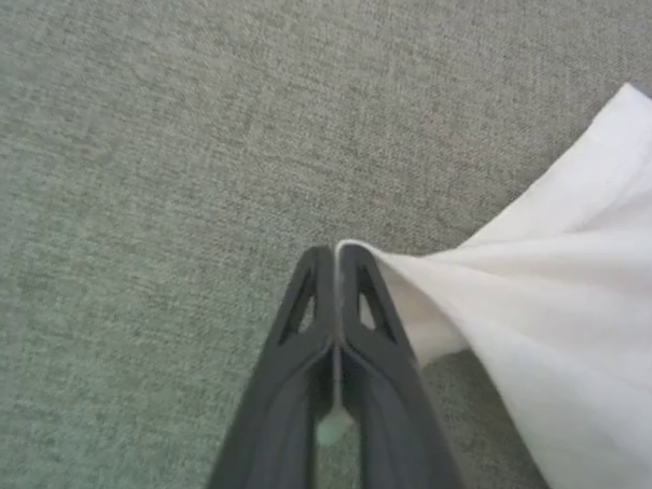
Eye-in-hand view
Input: How much farther off is the spot at x=443, y=249 than the spot at x=120, y=410? Give it in cm. Roughly is fine.
Output: The spot at x=443, y=249 sits deeper in the scene than the spot at x=120, y=410, by 2 cm.
Input: Give the 3D distance separating the spot at x=120, y=410 and the spot at x=377, y=72. Give it in cm. Roughly is fine.
Output: The distance separating the spot at x=120, y=410 and the spot at x=377, y=72 is roughly 10 cm.
Input: So which is further, the spot at x=377, y=72 or the spot at x=107, y=265?
Output: Of the spot at x=377, y=72 and the spot at x=107, y=265, the one with the larger depth is the spot at x=377, y=72.
Input: please estimate depth for the spot at x=250, y=252
Give it in cm. Roughly is fine.
Output: Along the camera's viewing axis, the spot at x=250, y=252 is 12 cm out.
Input: What distance is the spot at x=163, y=414 from the camera at? Give it in cm. Roughly is fine.
Output: Along the camera's viewing axis, the spot at x=163, y=414 is 12 cm out.
Input: Checking: how far is the spot at x=543, y=130 from my camera right now? Give it in cm. Roughly is fine.
Output: Looking through the camera, the spot at x=543, y=130 is about 15 cm away.
Input: How much distance lies between the spot at x=543, y=130 and the spot at x=163, y=414, point to point? Give it in cm. Roughly is fine.
Output: The spot at x=163, y=414 lies at a distance from the spot at x=543, y=130 of about 12 cm.
